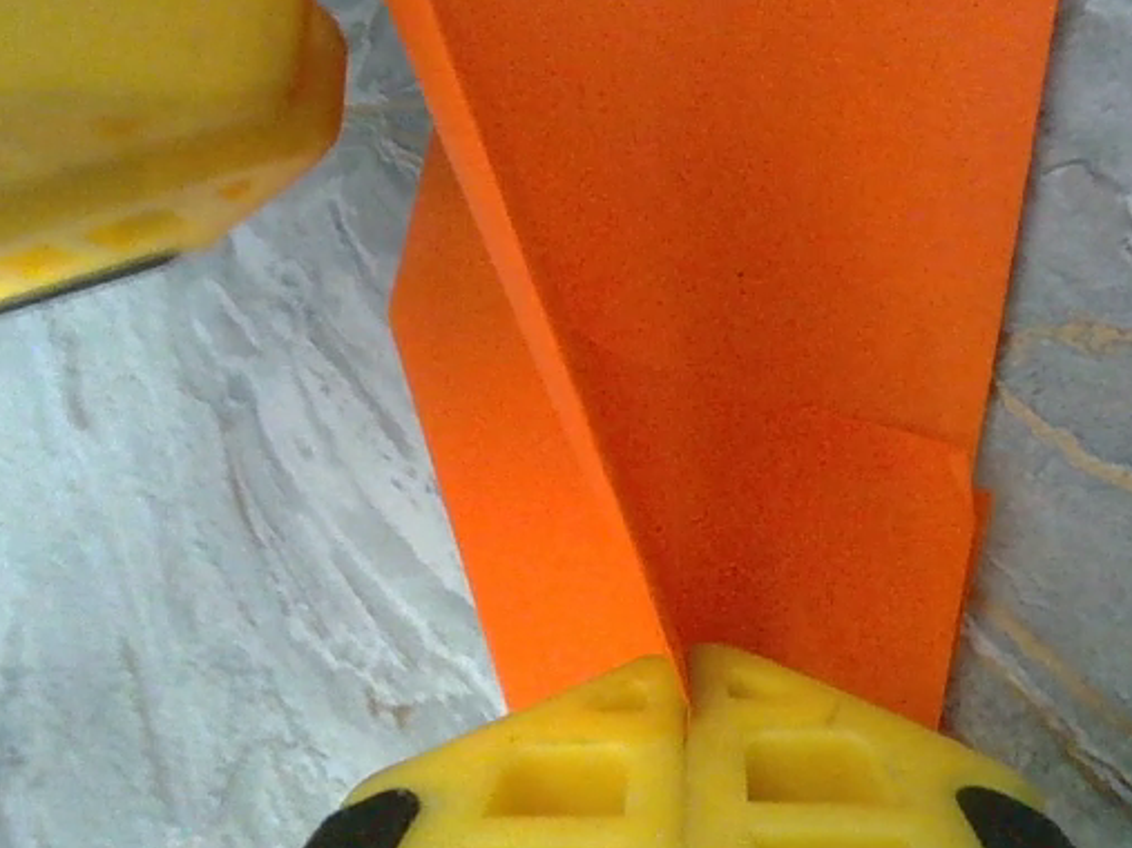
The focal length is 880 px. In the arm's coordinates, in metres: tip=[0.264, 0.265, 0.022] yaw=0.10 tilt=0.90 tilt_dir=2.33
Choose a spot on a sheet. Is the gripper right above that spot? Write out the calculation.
Sheet: at (787, 164)
Spot straight below the gripper: (722, 687)
Offset right in the picture ~ 0.015 m
Offset up in the picture ~ 0.058 m
Picture right, in the arm's axes = (cos(yaw), sin(yaw)) = (cos(0.10), sin(0.10)) = (0.995, 0.100)
Picture up, in the arm's axes = (-sin(yaw), cos(yaw)) = (-0.100, 0.995)
Move = offset right * picture right + offset up * picture up = 0.015 * (0.995, 0.100) + 0.058 * (-0.100, 0.995) = (0.009, 0.059) m
Goal = tip + move = (0.264, 0.265) + (0.009, 0.059) = (0.273, 0.324) m
Distance to move = sqrt(0.009**2 + 0.059**2) = 0.060 m
Lined up (within 0.02 m)? 0.060 >= 0.02, so no
